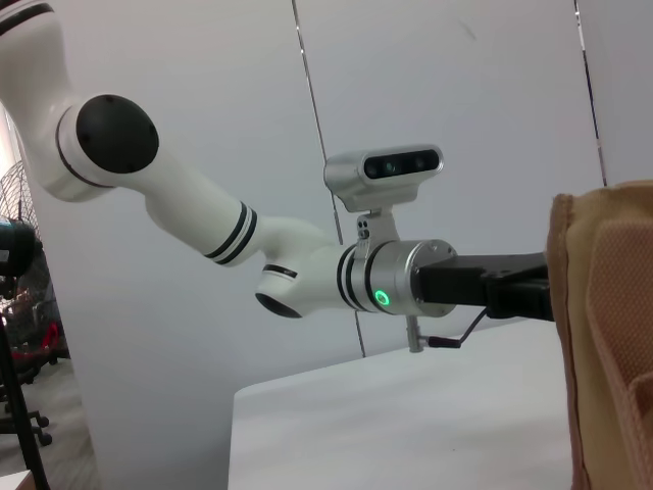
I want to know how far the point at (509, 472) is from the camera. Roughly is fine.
0.49 m
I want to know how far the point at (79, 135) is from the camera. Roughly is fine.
0.45 m
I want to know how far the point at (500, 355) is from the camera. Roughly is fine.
0.76 m
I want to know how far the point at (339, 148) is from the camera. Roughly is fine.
0.86 m
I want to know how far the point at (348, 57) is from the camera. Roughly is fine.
0.85 m
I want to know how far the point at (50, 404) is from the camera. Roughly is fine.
4.13 m
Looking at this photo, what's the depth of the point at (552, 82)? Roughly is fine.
0.89 m
